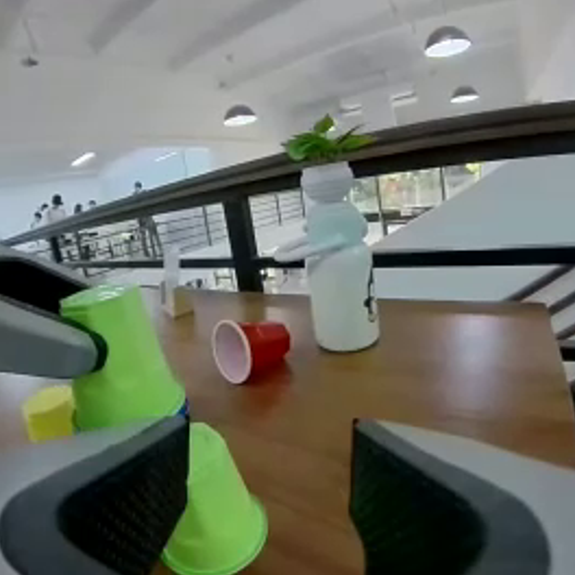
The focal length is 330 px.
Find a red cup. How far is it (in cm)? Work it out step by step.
Pixel: (245, 349)
Opposite edges: (214, 352), (286, 352)
Size in pixels = 286 - 214 = 72 px
True size: about 8.8 cm
Depth = focal length * true size / size in pixels = 330 * 8.8 / 72 = 40.3 cm
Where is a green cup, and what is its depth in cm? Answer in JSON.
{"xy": [133, 388], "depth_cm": 16.4}
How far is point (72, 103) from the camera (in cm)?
401.1
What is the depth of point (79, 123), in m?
4.131
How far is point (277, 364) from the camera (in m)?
0.401
